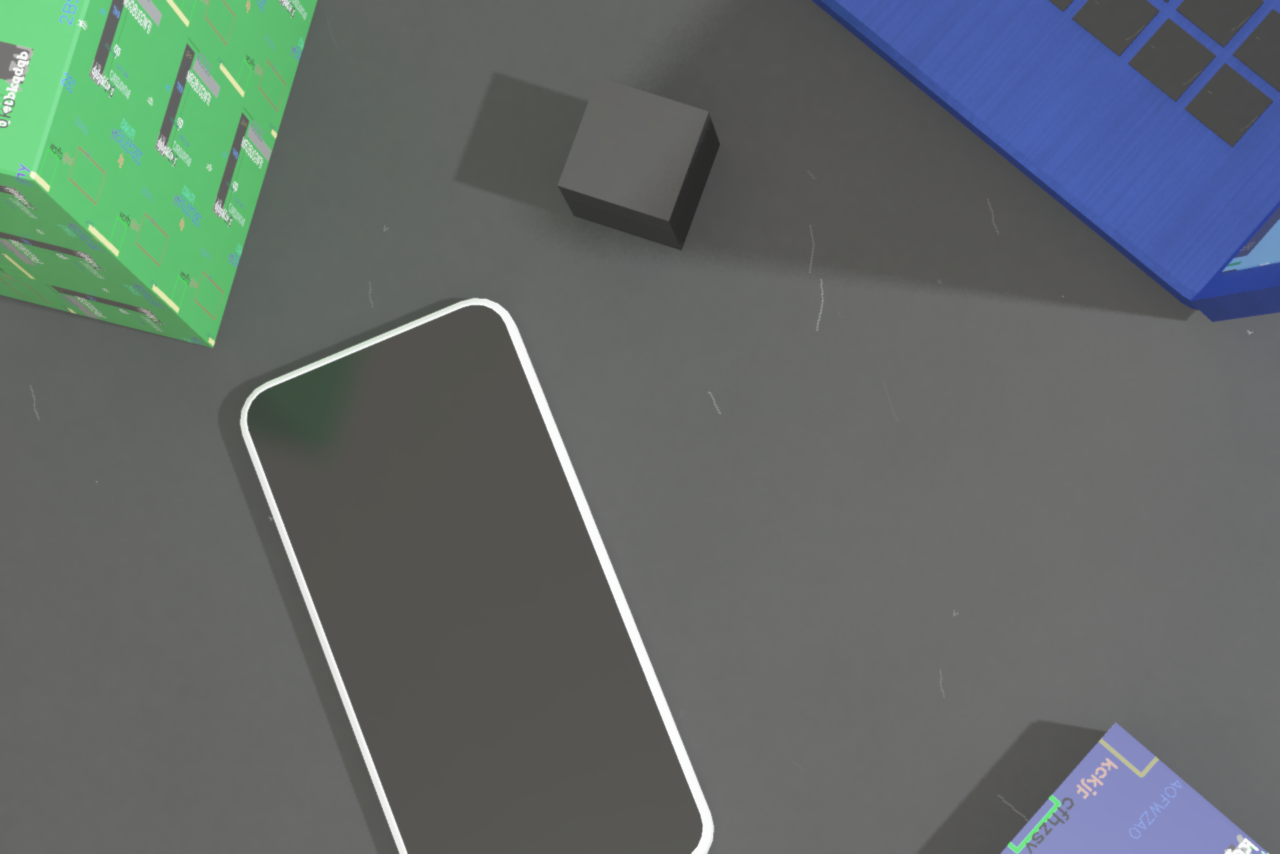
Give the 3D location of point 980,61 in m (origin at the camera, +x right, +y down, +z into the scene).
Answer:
(0.089, -0.095, 0.925)

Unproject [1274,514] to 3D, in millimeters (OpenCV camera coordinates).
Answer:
(162, 22, 904)

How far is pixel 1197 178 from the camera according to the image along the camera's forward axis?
912 mm

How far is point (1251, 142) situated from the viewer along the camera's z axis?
2.992 feet

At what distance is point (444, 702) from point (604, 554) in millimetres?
56

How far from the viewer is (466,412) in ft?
3.039

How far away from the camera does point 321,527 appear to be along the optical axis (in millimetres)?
925

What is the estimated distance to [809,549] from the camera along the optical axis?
0.917m

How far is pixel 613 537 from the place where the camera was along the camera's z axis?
0.924m

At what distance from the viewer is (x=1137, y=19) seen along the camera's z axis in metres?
0.921

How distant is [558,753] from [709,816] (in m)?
0.042

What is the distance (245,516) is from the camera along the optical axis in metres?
0.936

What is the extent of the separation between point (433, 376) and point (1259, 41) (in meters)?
0.231

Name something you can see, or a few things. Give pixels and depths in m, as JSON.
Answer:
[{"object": "cube", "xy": [639, 163], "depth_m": 0.911}]

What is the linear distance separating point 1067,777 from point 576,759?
125 millimetres
